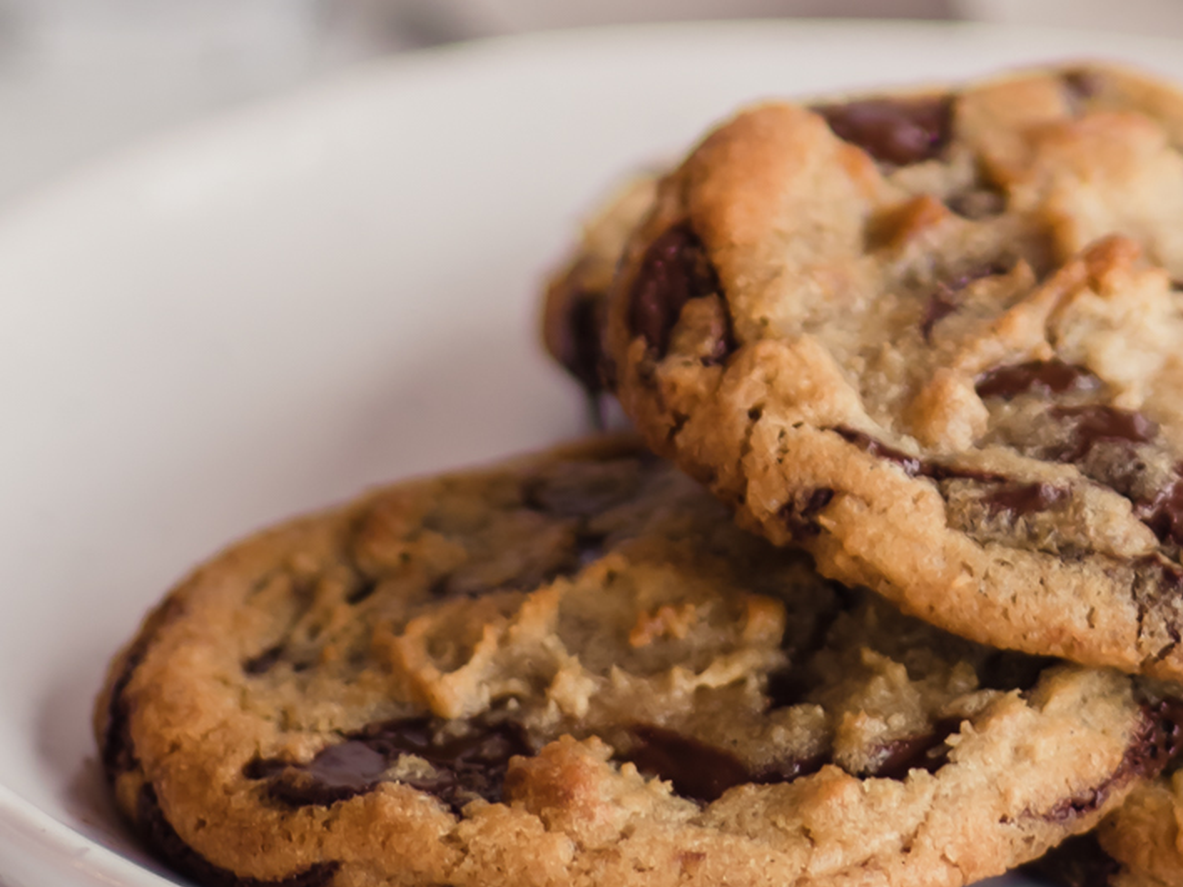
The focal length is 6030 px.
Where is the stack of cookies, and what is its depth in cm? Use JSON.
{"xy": [1060, 583], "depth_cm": 48.0}
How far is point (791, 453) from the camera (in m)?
0.491
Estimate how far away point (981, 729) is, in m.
0.481
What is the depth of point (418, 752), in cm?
48.5
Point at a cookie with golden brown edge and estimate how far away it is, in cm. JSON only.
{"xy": [588, 724], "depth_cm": 48.9}
